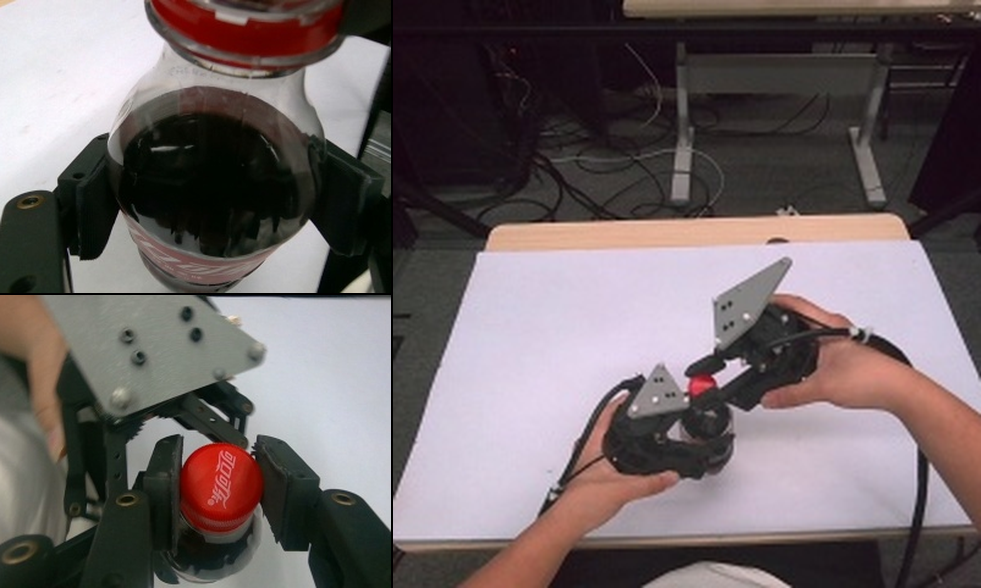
Prompt: Estimate the true distance between the cola bottle located at 213,183 and point 145,194.
Response: 1.9cm

Prompt: Point 33,99 or point 90,166: which one is nearer the camera?
[a] point 33,99 [b] point 90,166
Response: [b]

Prompt: The cola bottle located at 213,183 is how far from the camera?
[a] 6.7cm [b] 9.5cm [c] 4.7cm
Response: [a]

Prompt: I need to know which of point 154,158 and point 82,27 is farther from the camera.
[a] point 82,27 [b] point 154,158
Response: [a]

Prompt: Report the depth value at point 81,154.
[a] 8.6cm [b] 13.6cm
Response: [a]

Prompt: Can you tell how far point 237,161 is from the camera?
[a] 10.8cm [b] 6.6cm
Response: [b]

Prompt: What distance separates point 82,27 from point 154,158?
[a] 35.8cm [b] 62.5cm [c] 109.0cm
Response: [a]

